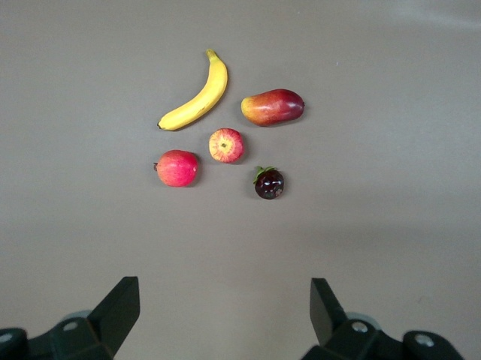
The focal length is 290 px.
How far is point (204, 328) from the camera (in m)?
0.658
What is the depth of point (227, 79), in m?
0.606
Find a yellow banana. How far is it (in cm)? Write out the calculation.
Position in the image: (196, 97)
Edge pixels: (176, 130), (222, 61)
Apparent span = sqrt((222 - 176)**2 + (130 - 61)**2) = 83 px
True span ~ 16.6 cm
Distance = focal length * true span / apparent span = 290 * 16.6 / 83 = 58.0 cm
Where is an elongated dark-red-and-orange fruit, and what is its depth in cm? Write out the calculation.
Position in the image: (273, 106)
Edge pixels: (242, 114), (302, 100)
Apparent span = sqrt((302 - 242)**2 + (114 - 100)**2) = 62 px
True span ~ 11.9 cm
Distance = focal length * true span / apparent span = 290 * 11.9 / 62 = 55.7 cm
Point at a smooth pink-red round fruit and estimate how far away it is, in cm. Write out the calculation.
Position in the image: (177, 168)
Edge pixels: (155, 168), (198, 168)
Apparent span = 198 - 155 = 43 px
True span ~ 8.3 cm
Distance = focal length * true span / apparent span = 290 * 8.3 / 43 = 56.0 cm
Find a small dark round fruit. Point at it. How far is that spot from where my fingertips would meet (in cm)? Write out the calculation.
Where the fingertips would meet: pixel (224, 293), depth ~ 16.4 cm
Small dark round fruit: pixel (268, 184), depth ~ 56.7 cm
Forward = object depth - fingertip depth = 56.7 - 16.4 = 40.3 cm
Right of the fingertips ~ 6.0 cm
Down from the fingertips ~ -6.0 cm
Straight-line distance = sqrt(forward**2 + right**2 + down**2) = sqrt(40.3**2 + 6.0**2 + (-6.0)**2) = 41.2 cm
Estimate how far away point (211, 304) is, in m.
0.652
